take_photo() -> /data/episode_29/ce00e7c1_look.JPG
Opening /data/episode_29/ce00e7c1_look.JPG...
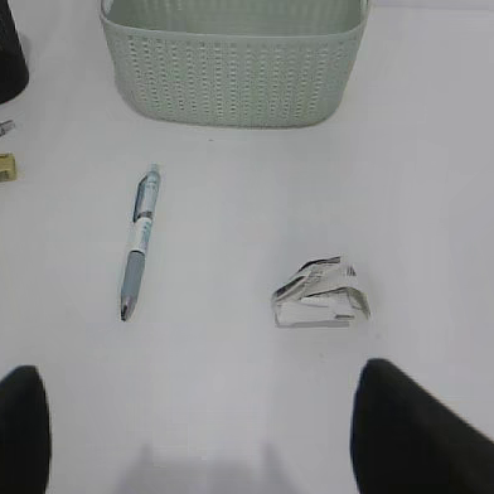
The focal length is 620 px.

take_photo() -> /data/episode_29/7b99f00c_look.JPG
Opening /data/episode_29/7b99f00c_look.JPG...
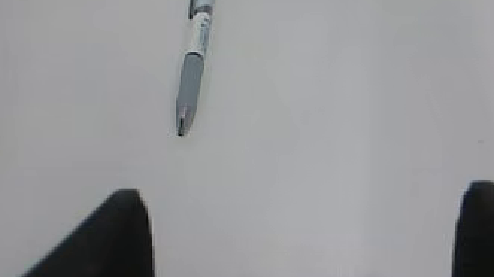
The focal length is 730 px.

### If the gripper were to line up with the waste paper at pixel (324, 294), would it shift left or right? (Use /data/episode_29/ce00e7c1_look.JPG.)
Right

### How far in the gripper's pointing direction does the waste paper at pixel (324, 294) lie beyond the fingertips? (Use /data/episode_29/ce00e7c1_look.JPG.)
Roughly 26.2 centimetres

